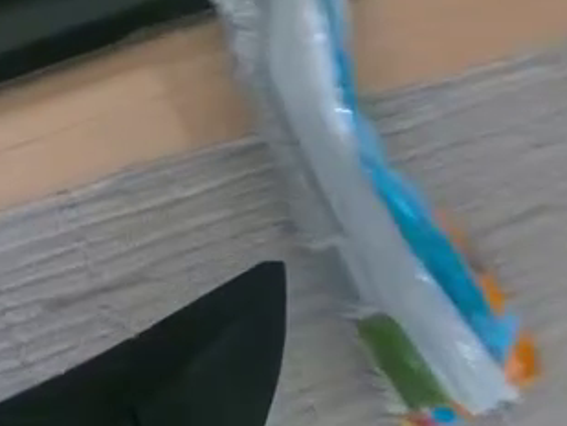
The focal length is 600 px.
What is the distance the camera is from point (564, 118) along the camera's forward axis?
0.449ft

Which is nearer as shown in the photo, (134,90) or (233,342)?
(233,342)

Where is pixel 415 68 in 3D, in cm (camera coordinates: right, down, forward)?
(3.2, -3.4, 13.7)

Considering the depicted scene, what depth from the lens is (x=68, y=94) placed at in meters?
0.14

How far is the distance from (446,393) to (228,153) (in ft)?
0.23

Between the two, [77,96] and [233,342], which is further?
[77,96]

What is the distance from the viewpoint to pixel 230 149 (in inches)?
5.43

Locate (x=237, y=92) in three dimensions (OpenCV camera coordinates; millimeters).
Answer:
(-10, -27, 137)

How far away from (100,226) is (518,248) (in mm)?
97

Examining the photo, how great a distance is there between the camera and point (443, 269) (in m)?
0.12

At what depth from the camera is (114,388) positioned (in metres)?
0.07

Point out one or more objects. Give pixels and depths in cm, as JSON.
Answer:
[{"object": "shiny wrapped granola bar", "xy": [356, 169], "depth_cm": 11.3}]

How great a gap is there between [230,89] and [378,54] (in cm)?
3.5

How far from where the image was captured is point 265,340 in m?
0.10

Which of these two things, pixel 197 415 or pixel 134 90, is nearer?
pixel 197 415

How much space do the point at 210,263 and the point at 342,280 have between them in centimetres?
3.2

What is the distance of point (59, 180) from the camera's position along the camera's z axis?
139 millimetres

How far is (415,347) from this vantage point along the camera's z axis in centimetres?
11.9
